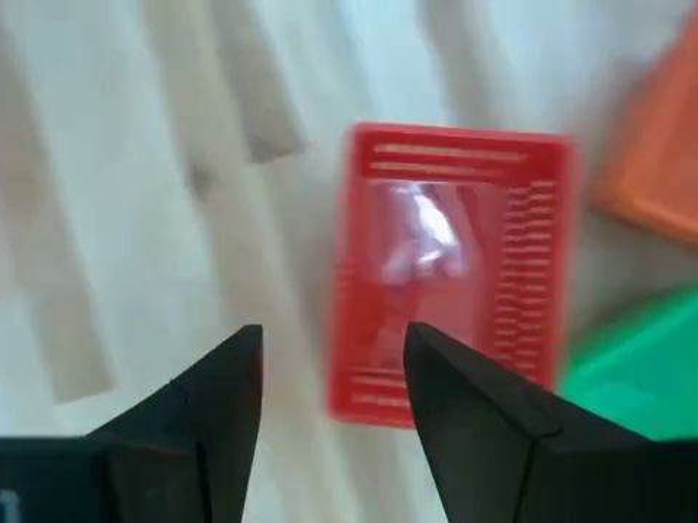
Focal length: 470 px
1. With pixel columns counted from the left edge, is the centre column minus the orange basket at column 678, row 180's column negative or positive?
negative
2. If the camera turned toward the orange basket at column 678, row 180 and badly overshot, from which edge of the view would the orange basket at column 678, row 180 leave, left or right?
left
